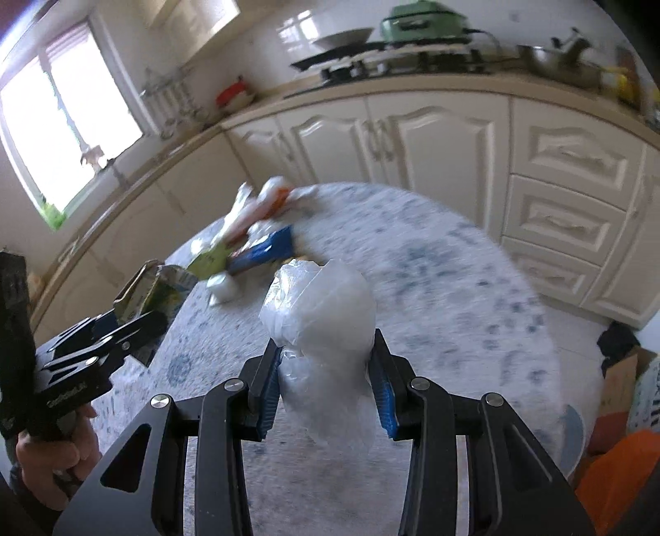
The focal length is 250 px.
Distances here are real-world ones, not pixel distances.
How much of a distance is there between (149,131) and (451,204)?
1.726 meters

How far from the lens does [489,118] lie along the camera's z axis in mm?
429

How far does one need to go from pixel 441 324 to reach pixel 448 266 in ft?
0.184

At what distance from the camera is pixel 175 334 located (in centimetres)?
25.4

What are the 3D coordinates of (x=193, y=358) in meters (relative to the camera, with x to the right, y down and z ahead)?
(-0.132, 0.089, 0.221)

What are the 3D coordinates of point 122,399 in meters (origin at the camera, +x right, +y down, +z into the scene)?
(-0.249, 0.159, 0.210)

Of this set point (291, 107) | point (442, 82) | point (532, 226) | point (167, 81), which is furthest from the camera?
point (167, 81)

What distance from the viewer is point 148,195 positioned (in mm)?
866

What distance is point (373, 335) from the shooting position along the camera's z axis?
10.9 cm

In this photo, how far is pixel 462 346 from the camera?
5.93 inches

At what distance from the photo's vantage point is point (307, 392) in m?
0.096

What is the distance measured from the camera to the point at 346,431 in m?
0.101

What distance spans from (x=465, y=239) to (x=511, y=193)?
0.536m

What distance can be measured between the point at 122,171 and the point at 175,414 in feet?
5.553

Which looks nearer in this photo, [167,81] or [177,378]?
[177,378]

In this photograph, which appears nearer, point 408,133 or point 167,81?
point 408,133

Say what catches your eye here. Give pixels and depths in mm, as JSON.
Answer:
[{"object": "white-and-orange bag", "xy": [264, 202], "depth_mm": 324}, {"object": "blue wrapper", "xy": [268, 247], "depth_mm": 234}]

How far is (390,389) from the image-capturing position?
0.076 metres
